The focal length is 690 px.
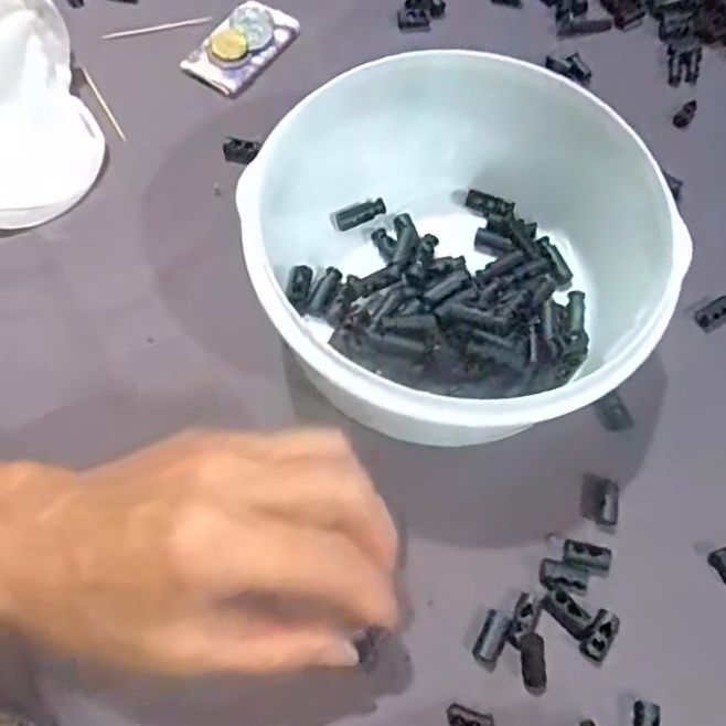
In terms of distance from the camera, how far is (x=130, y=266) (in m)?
0.33

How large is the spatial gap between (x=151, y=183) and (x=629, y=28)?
28.5 centimetres

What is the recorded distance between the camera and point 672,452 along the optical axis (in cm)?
30.3

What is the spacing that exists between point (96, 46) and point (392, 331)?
0.24 metres

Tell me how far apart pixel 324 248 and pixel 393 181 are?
4.7 cm

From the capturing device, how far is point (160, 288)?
0.33 metres

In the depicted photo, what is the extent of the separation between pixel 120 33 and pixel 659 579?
39.1 centimetres

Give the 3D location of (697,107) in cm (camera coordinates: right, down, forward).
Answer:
(18.2, -13.9, 37.3)

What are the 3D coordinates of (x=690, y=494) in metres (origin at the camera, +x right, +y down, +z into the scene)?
(0.141, 0.057, 0.296)

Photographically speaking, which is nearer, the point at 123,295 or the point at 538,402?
the point at 538,402

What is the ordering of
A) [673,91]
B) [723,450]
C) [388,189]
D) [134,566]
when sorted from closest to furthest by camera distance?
1. [134,566]
2. [723,450]
3. [388,189]
4. [673,91]

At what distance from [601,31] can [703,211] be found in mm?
129

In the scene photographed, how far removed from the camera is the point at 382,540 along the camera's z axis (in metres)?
0.22

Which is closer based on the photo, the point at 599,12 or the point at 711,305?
the point at 711,305

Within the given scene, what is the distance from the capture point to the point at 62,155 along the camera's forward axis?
1.117 ft

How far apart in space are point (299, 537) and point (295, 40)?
0.968 ft

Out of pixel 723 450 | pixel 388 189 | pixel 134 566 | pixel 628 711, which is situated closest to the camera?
pixel 134 566

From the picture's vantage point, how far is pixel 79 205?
33.7 cm

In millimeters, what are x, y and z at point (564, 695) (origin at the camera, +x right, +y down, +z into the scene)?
(77, 127, 262)

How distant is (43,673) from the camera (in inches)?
10.22

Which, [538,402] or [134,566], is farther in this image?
[538,402]

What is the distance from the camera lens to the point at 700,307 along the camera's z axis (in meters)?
0.33

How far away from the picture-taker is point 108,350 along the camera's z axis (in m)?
0.32
